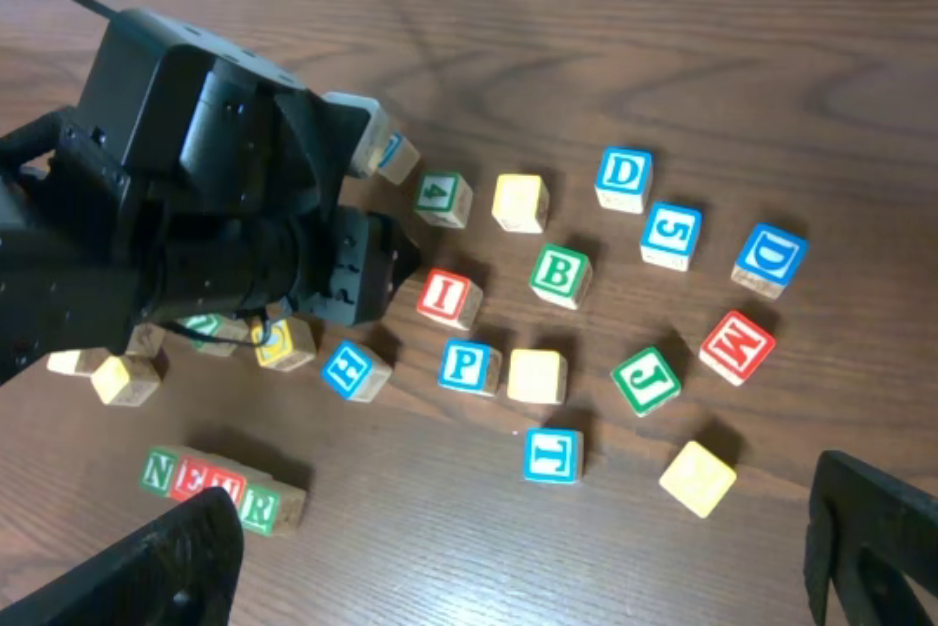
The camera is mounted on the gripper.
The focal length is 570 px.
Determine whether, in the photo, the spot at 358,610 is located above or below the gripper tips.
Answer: below
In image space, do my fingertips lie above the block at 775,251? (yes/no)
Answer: no
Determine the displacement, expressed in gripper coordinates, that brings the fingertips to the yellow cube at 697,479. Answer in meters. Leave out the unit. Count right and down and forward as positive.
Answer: +0.103, +0.139, +0.169
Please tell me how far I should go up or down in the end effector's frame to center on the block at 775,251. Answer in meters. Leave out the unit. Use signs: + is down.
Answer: +0.031
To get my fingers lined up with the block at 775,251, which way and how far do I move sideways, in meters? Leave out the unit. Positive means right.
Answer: +0.153
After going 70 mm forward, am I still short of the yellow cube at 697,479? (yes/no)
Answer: yes
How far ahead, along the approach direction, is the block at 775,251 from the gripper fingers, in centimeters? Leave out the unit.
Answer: 23.5
